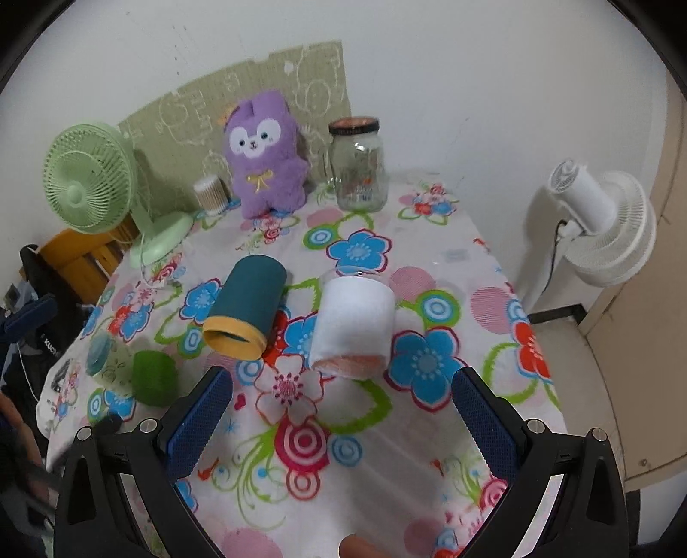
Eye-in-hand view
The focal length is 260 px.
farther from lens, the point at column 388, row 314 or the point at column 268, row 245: The point at column 268, row 245.
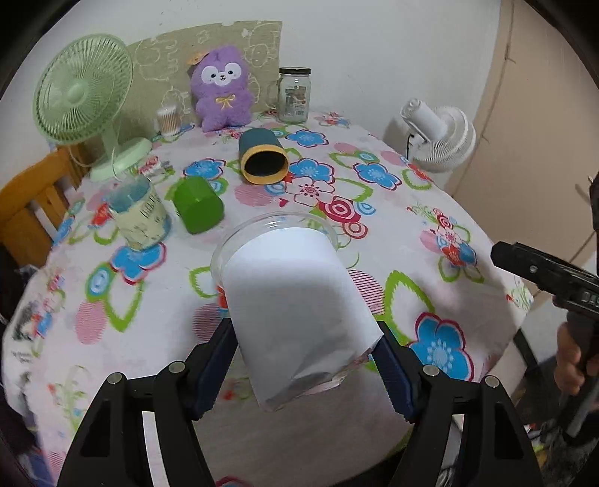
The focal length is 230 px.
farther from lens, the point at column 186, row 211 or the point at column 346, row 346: The point at column 186, row 211.
